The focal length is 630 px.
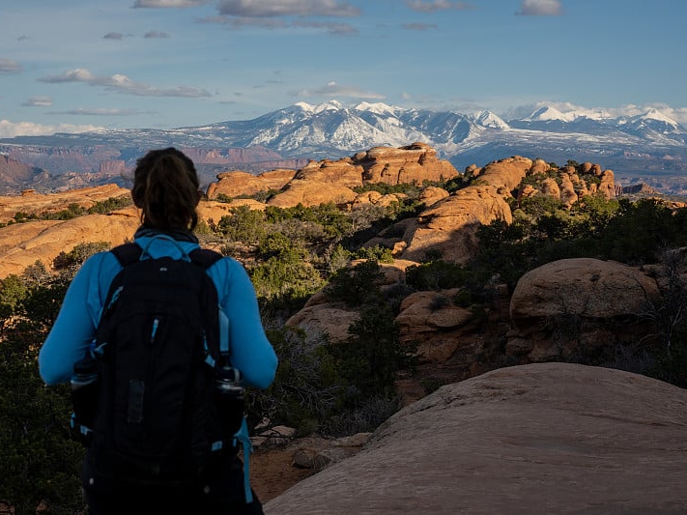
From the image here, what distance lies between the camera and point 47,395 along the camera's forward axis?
7.78 m

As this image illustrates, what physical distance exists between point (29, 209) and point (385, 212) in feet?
104

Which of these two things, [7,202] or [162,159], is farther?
[7,202]

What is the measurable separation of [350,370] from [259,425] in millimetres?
3544

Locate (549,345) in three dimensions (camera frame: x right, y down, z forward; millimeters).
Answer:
(5844, 2496, 17803)

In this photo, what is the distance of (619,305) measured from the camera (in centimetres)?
1668

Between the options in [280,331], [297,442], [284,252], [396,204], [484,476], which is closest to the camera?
[484,476]

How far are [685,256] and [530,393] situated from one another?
12.7 metres

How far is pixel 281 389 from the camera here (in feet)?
40.9

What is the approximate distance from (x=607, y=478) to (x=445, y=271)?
74.9 feet

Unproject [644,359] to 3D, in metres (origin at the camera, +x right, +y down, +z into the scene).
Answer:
(6.79, 2.31, 14.10)

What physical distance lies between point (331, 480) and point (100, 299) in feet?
10.8

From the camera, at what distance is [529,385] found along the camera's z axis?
735cm

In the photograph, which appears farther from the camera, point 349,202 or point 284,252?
point 349,202

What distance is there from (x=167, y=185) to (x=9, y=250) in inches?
1471

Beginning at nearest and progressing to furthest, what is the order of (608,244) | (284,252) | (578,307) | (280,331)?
(280,331) < (578,307) < (608,244) < (284,252)

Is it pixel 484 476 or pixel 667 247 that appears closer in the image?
pixel 484 476

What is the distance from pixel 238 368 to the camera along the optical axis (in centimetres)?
244

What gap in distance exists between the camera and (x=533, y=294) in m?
18.0

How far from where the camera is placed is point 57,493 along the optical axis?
7341 millimetres

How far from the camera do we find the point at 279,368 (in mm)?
12358

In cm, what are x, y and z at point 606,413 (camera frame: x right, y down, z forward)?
(259, 154, 617)

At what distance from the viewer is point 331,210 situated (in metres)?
54.7
